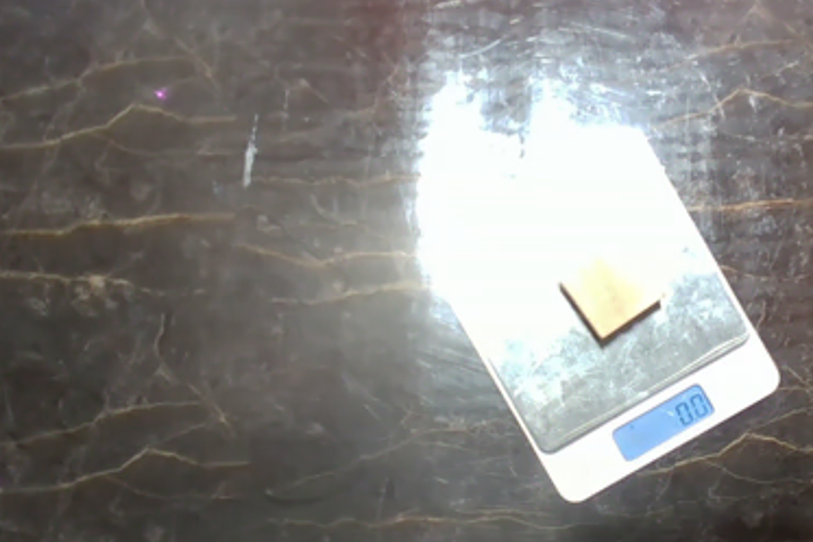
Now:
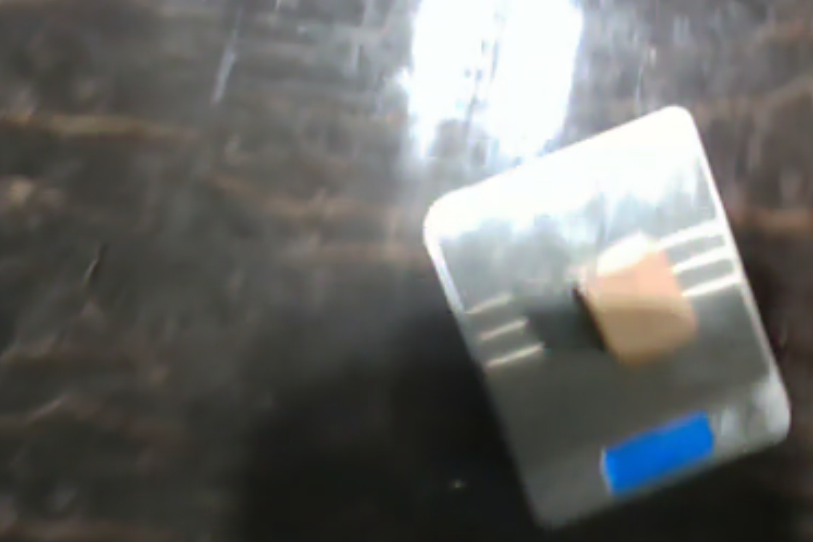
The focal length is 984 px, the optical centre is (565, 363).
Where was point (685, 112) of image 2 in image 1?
[638, 130]
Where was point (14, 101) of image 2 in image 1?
[87, 210]
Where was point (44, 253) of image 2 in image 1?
[122, 329]
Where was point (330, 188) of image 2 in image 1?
[345, 241]
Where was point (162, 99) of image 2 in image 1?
[203, 189]
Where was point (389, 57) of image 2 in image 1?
[380, 130]
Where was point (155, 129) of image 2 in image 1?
[200, 214]
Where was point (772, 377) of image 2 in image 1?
[753, 345]
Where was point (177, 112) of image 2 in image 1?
[216, 197]
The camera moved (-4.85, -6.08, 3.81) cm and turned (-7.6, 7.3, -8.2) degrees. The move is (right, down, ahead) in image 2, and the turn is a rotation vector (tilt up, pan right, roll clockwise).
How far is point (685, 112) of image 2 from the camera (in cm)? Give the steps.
Match in image 1: (638, 130)
Lens distortion: small
Corrected for the turn = (638, 130) rotated by (7.6, -7.3, 8.2) degrees = (556, -7)
Parallax in x = 556 − 685 = -129 px
Pixels from centre = 556 − 565 = -9 px
Depth = (focal length × move right − pixels from centre × move ahead) ÷ parallax = (984 × (-4.85) − (-9) × 3.81) ÷ (-129) = (-4772.4 − (-34.29)) ÷ (-129) = -4738.11 ÷ (-129) = 36.7 cm
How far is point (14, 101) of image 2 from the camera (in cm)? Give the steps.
Match in image 1: (87, 210)
Lens distortion: small
Corrected for the turn = (87, 210) rotated by (7.6, -7.3, 8.2) degrees = (-60, -29)
Parallax in y = -29 − 101 = -130 px
Pixels from centre = -29 − 363 = -392 px
Depth = (focal length × move down − pixels from centre × move ahead) ÷ parallax = (984 × (-6.08) − (-392) × 3.81) ÷ (-130) = (-5982.72 − (-1493.52)) ÷ (-130) = -4489.2 ÷ (-130) = 34.5 cm
